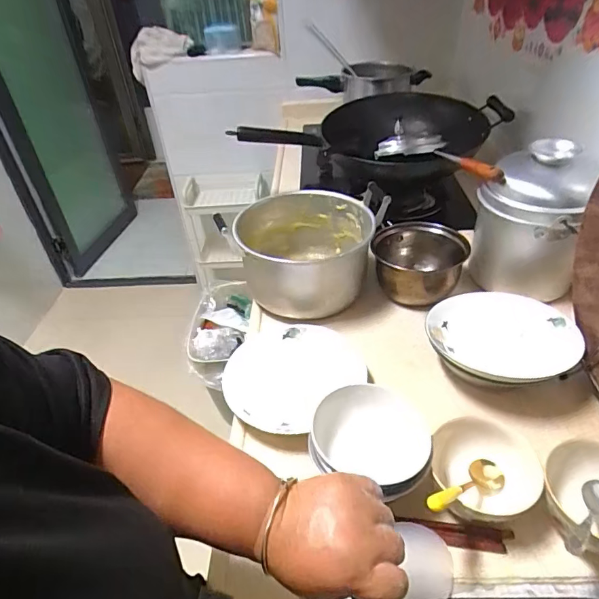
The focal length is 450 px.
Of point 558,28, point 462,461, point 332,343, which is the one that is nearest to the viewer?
point 462,461

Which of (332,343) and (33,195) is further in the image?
(33,195)

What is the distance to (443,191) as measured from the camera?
3.469ft

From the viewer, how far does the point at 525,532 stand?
468 millimetres

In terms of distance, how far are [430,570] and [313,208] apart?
630 mm

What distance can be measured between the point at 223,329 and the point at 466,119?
76.0cm

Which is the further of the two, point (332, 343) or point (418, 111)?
point (418, 111)

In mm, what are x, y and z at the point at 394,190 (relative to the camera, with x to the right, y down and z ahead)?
(209, -238, 976)

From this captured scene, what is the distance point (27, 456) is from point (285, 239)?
726mm

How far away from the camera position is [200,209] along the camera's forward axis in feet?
6.19

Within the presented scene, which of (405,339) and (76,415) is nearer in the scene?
(76,415)

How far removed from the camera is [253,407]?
0.61 metres

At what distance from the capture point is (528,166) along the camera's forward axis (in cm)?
69.3

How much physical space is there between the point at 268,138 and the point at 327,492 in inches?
35.35

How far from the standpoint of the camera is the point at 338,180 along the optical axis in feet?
4.20

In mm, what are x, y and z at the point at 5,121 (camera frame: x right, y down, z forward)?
(-1256, -758, 1950)

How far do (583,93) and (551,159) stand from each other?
265mm

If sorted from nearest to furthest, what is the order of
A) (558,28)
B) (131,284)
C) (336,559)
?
(336,559) → (558,28) → (131,284)

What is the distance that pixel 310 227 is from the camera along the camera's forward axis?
89.7cm

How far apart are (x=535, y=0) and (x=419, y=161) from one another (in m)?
0.43

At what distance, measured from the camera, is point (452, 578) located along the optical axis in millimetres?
435

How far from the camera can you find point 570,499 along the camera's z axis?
48.9 centimetres

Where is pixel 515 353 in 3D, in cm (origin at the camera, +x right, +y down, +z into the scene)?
(32.0, 8.0, 65.4)
